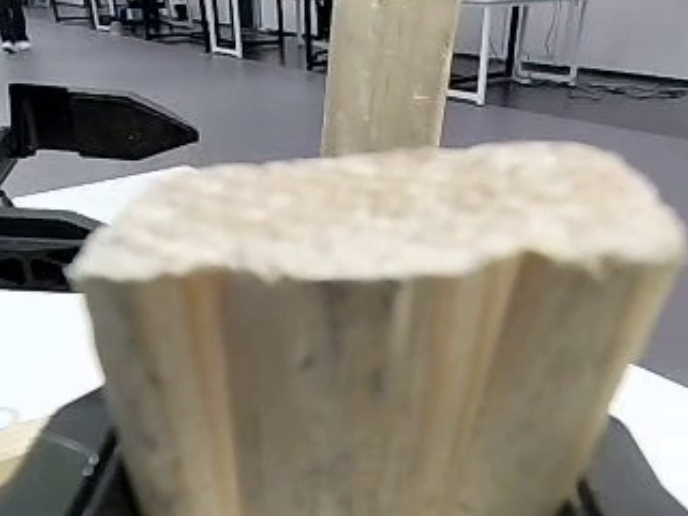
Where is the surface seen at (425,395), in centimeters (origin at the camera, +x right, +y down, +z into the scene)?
(0.7, 1.2, 5.5)

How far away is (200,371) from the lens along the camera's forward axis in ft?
0.18

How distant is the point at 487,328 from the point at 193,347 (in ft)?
0.08

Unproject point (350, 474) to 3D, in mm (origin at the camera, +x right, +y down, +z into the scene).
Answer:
(1, 20, 58)

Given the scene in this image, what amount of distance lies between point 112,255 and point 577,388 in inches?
1.64

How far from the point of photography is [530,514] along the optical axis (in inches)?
2.44

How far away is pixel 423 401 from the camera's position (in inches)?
2.17

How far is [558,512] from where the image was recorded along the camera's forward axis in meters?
0.06

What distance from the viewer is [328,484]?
59mm

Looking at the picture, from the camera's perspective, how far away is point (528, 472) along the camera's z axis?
0.196ft

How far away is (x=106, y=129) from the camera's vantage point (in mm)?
296

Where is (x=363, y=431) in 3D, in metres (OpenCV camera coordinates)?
(0.002, 0.015, 0.056)

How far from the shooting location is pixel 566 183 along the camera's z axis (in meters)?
0.06

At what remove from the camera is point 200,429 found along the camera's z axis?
0.06 meters
